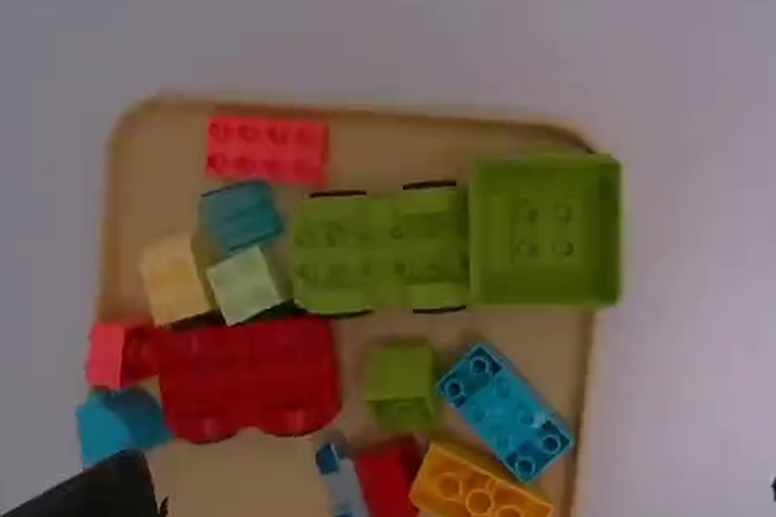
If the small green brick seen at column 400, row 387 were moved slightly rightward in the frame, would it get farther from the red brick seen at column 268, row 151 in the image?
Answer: Yes
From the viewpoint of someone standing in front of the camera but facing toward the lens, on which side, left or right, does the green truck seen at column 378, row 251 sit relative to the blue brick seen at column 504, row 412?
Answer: Right
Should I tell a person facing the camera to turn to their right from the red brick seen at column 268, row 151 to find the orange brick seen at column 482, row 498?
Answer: No
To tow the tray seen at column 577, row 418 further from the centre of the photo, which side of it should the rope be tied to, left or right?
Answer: Right
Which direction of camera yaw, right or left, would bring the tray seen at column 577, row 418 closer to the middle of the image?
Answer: Right
